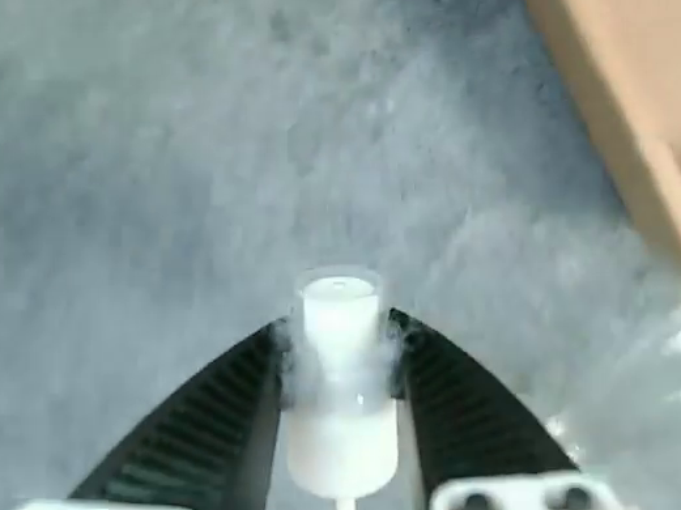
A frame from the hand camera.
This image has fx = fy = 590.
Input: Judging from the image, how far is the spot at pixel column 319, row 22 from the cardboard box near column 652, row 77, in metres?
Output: The distance is about 0.088 metres.
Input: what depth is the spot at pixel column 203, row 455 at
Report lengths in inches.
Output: The spot at pixel column 203, row 455 sits about 3.6 inches away.
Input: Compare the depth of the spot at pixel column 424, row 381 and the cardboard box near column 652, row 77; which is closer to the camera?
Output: The spot at pixel column 424, row 381 is in front.
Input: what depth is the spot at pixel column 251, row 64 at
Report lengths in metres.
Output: The spot at pixel column 251, row 64 sits about 0.161 metres away.
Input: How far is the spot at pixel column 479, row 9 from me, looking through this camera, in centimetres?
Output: Somewhere near 15.1 centimetres.
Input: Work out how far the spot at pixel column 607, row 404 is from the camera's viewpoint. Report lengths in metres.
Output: Maybe 0.192 metres.
